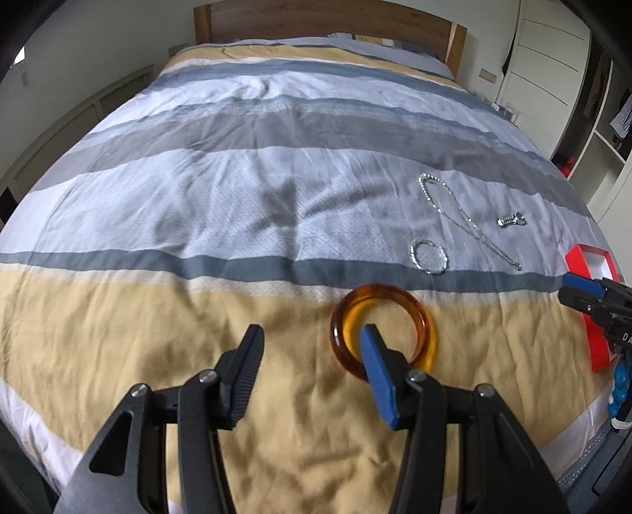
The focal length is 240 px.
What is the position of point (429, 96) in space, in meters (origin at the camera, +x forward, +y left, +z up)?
(0.588, -0.387, 0.562)

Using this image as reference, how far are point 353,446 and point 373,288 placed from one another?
117mm

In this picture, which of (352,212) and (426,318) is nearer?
(426,318)

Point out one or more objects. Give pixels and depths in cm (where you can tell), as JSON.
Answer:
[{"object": "bed", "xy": [277, 198], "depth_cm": 23.6}, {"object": "amber bangle", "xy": [384, 328]}]

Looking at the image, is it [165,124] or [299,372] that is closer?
[299,372]

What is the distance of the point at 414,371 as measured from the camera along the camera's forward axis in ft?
0.249

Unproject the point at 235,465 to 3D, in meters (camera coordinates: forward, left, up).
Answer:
(0.109, 0.049, -0.126)

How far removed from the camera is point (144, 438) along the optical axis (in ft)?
0.140

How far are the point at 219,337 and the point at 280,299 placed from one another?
0.052 m

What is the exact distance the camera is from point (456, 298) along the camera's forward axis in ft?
0.618

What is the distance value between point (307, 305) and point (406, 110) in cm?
52.7

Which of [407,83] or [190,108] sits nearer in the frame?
[190,108]

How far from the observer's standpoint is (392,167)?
0.944 ft

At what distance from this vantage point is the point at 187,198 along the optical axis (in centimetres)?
23.2

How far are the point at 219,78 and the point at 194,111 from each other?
39.8cm

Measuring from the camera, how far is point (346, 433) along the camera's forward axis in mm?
128

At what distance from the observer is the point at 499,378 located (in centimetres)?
14.9

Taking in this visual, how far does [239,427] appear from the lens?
0.126 meters
